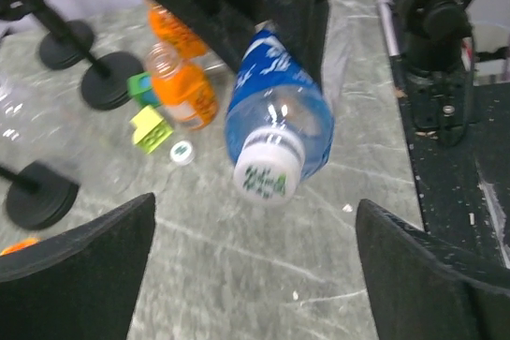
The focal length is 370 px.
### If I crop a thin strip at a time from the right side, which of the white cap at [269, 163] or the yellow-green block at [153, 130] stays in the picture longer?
the yellow-green block

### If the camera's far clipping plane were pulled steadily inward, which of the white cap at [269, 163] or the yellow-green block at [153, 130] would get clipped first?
the yellow-green block

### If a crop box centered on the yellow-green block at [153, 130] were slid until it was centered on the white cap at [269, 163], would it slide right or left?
right

